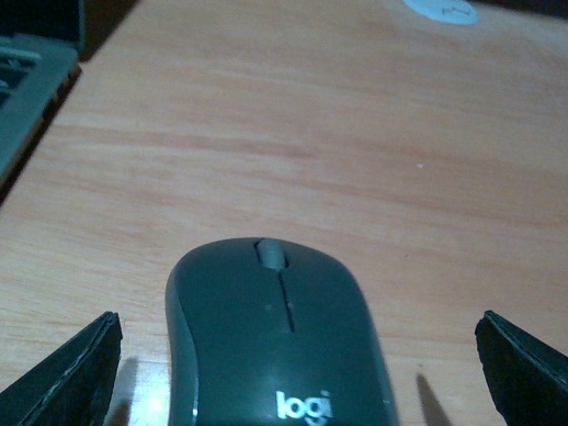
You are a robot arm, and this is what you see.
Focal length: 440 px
- how far sideways is the small flat white disc from the tool tip
Reply in plain English.
- 148 mm to the right, approximately.
- How far would my fingertips travel in a straight line to get to the mouse? Reply in plain English.
- Close to 10 mm.
- Advance the TCP 500 mm along its approach direction: would it remain short of the small flat white disc?
- No.
